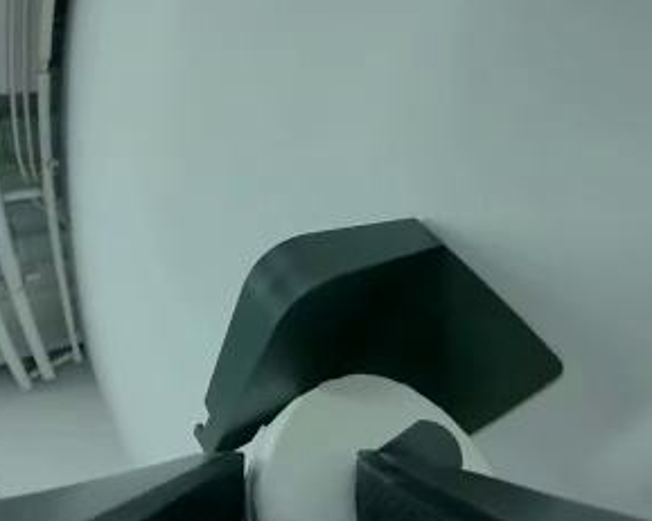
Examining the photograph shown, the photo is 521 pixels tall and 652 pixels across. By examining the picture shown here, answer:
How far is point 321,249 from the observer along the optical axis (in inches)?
4.59

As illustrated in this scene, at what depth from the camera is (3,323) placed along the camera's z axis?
140.7 centimetres

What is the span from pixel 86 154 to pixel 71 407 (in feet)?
6.393

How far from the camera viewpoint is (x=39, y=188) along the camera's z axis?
3.934 feet

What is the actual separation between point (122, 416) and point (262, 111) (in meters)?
1.485

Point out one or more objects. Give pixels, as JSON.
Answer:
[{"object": "holder", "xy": [364, 312]}, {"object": "roll", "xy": [314, 497]}]

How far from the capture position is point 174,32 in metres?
0.312

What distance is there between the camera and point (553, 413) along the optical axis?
0.438 ft

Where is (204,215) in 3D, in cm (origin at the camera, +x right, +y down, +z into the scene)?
(-12.3, -4.7, 33.0)

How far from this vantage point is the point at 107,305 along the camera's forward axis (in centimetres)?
88.3

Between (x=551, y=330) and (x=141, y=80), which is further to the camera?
(x=141, y=80)

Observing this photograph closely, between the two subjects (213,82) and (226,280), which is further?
(226,280)

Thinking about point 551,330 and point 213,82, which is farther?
point 213,82

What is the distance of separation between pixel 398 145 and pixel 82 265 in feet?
4.737

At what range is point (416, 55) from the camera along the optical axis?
15.2 centimetres

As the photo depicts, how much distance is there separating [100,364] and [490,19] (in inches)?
71.83

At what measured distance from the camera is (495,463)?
6.18 inches

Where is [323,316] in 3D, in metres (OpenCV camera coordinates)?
(-0.001, 0.022, 0.130)
